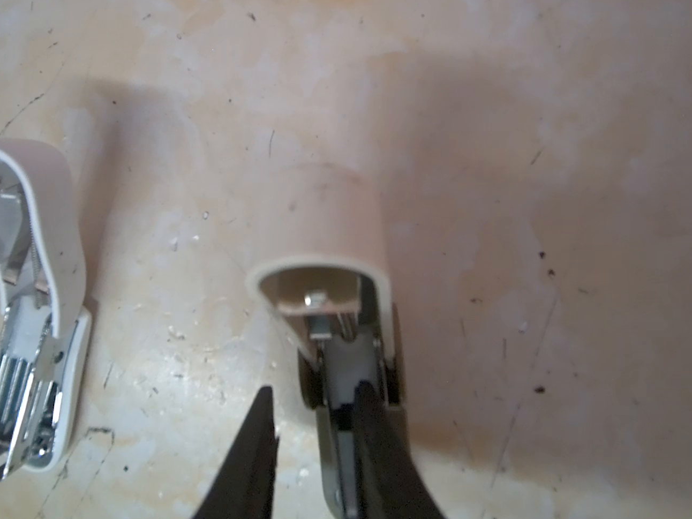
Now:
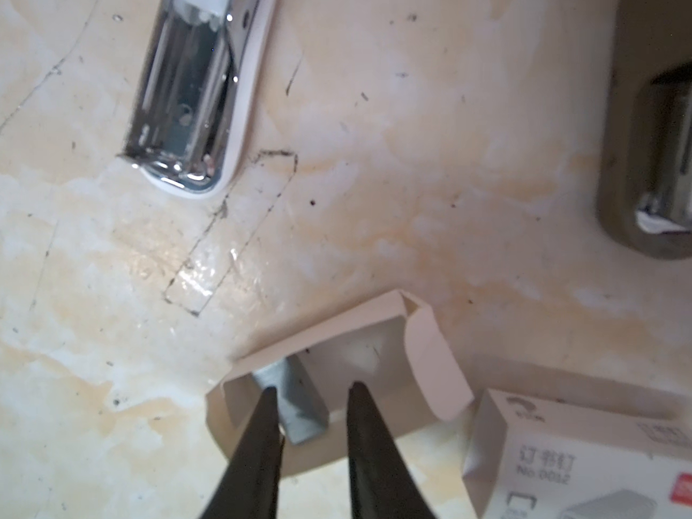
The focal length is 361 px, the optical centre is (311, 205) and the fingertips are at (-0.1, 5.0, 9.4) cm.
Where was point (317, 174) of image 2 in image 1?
[127, 446]
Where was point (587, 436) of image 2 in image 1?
out of view
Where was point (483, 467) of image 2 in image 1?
out of view
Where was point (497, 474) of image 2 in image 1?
out of view
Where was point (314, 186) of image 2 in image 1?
[126, 455]
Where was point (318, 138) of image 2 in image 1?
[127, 420]
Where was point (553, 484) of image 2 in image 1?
out of view
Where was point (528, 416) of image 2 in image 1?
out of view
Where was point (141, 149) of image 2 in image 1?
out of view
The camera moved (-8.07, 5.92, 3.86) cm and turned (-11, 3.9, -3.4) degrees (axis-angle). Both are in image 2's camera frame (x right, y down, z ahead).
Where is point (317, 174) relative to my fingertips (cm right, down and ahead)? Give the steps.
Same point in image 1: (127, 446)
Lens distortion: small
With the camera's turn undone = (127, 446) rotated by (11, -3.9, 3.4) degrees = (104, 352)
Parallax in x = 104 - 317 = -213 px
Pixels from centre = 104 - 311 = -207 px
Depth = (focal length · move right - pixels from centre · move ahead) / parallax = (361 · (-8.07) - (-207) · 3.86) / (-213) = (-2913.27 - (-799.02)) / (-213) = -2114.25 / (-213) = 9.9 cm
Right of the camera = (x - centre x) · depth / focal length = (317 - 311) · 9.9 / 361 = 0.2 cm
Down from the camera = (y - centre y) · depth / focal length = (174 - 205) · 9.9 / 361 = -0.9 cm
From the fingertips = (right, down, depth) - fingertips = (0.2, -0.9, 9.9) - (-0.1, 5.0, 9.4) = (0.3, -5.9, 0.5) cm
Between the fingers? no
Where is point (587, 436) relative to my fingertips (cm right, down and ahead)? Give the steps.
Same point in image 1: out of view, so can't triangulate
Depth by eye ≈ 9.0 cm
Right of the camera ≈ 6.9 cm
Down from the camera ≈ 5.4 cm
From the fingertips = (right, down, depth) - fingertips = (6.9, 5.4, 9.0) - (-0.1, 5.0, 9.4) = (7.0, 0.4, -0.4) cm
Between the fingers? no
